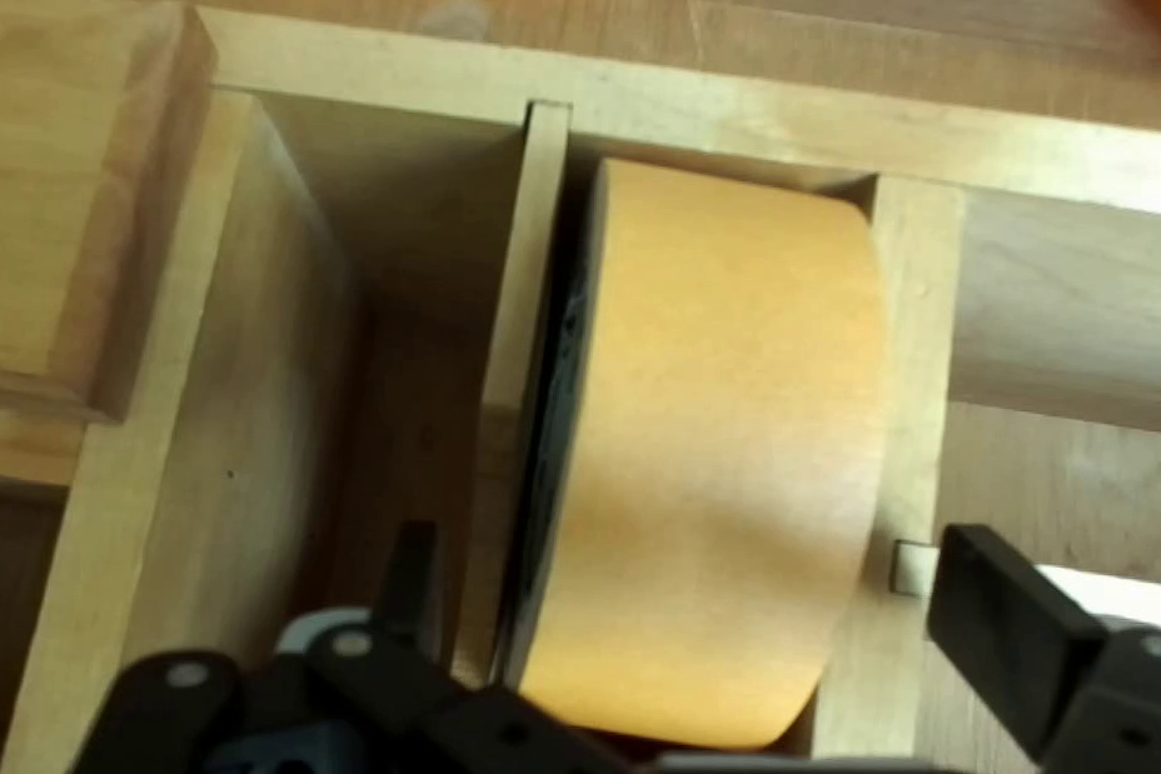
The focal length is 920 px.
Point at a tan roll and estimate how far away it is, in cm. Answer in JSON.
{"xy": [714, 463], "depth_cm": 15.3}
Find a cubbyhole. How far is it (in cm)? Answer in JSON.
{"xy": [915, 289], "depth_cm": 18.2}
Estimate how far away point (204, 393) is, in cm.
18.5
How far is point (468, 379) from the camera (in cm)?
31.8
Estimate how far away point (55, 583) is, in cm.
16.7
